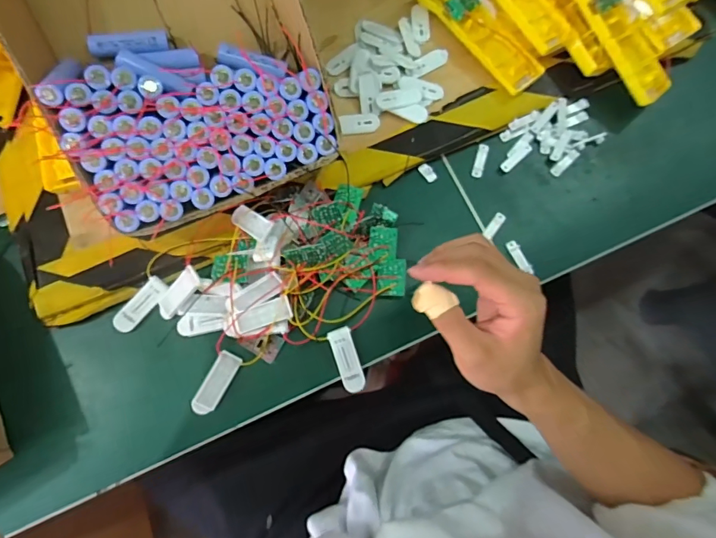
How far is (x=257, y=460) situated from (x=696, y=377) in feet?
3.819

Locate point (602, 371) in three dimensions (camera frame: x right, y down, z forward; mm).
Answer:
(672, 275, 1262)

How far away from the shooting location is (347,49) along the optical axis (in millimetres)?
462

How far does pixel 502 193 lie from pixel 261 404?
314 millimetres

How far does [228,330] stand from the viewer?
40.0 centimetres

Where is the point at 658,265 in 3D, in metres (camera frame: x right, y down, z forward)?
(0.729, -0.014, 1.099)

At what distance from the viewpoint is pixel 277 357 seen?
16.67 inches

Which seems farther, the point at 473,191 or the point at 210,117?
the point at 473,191

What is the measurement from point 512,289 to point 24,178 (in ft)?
1.531

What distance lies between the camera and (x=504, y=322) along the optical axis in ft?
1.013

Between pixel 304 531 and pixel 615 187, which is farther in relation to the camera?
pixel 304 531

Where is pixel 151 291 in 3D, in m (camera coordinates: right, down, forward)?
(-0.195, 0.019, 0.411)

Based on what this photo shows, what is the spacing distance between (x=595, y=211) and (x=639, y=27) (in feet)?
0.618

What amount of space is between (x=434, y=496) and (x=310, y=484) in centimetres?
15.8

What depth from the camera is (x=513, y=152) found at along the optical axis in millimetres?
455

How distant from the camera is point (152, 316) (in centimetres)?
41.6

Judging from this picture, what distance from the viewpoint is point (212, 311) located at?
41.0 centimetres

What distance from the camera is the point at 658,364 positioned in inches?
48.43

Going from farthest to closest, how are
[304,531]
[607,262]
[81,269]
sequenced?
[607,262] > [304,531] > [81,269]

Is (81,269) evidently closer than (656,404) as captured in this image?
Yes

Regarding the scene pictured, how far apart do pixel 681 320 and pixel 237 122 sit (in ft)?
4.033

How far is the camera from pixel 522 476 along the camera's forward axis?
479mm

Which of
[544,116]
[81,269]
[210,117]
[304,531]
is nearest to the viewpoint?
[210,117]
